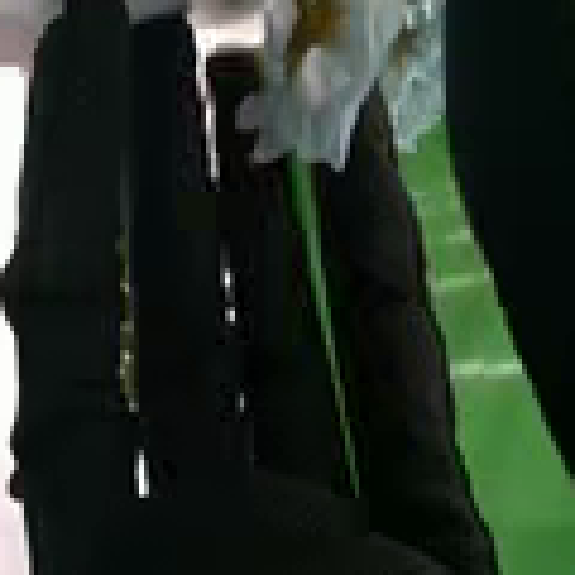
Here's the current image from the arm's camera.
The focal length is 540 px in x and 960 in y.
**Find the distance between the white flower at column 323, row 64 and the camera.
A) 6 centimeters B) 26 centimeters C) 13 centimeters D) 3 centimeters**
C)

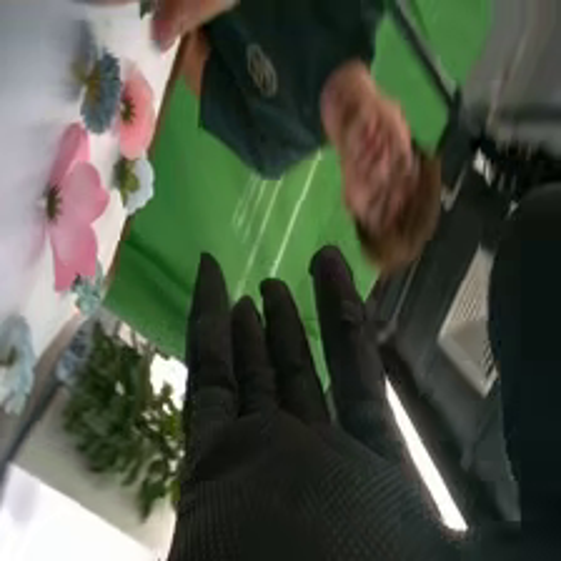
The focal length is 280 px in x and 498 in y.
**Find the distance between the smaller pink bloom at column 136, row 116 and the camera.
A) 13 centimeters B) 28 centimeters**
B)

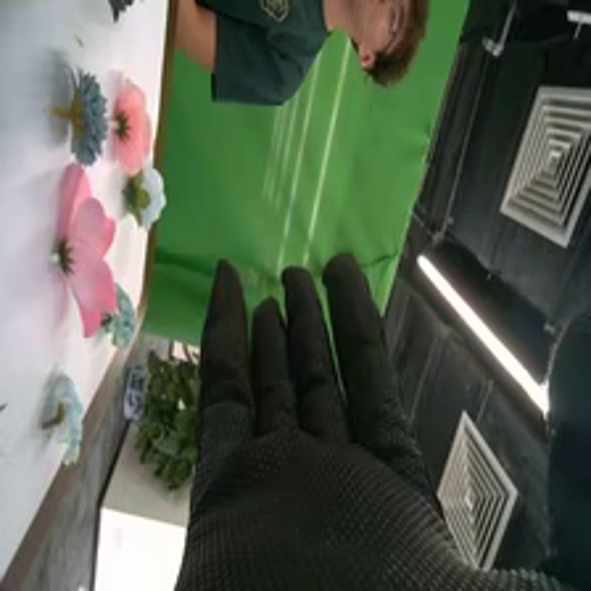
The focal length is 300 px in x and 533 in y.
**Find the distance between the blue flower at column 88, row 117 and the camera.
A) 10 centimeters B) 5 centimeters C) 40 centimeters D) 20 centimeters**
D)

